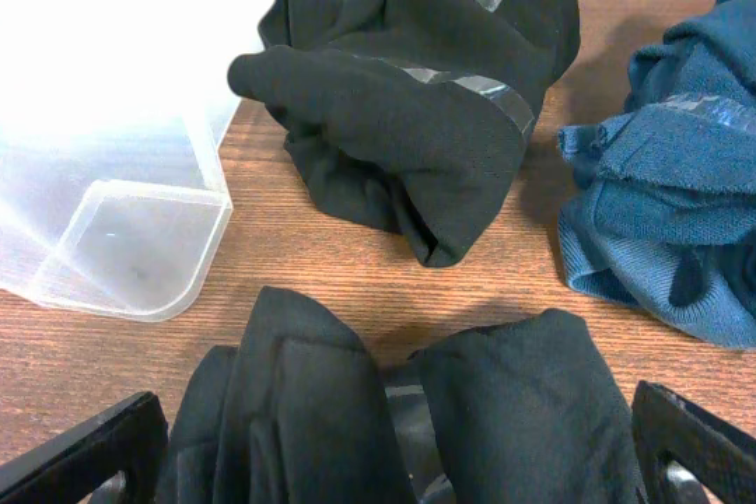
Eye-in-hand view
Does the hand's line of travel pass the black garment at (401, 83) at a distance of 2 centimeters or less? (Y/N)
N
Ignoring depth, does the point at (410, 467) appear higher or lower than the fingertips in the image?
The point at (410, 467) is lower in the image.
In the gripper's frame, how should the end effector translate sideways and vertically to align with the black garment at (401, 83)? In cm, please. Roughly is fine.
It's 1 centimeter to the right and 6 centimeters up.
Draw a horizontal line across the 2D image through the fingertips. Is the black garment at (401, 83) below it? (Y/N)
N.
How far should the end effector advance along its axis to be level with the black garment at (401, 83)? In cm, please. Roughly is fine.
Around 13 centimeters to go.
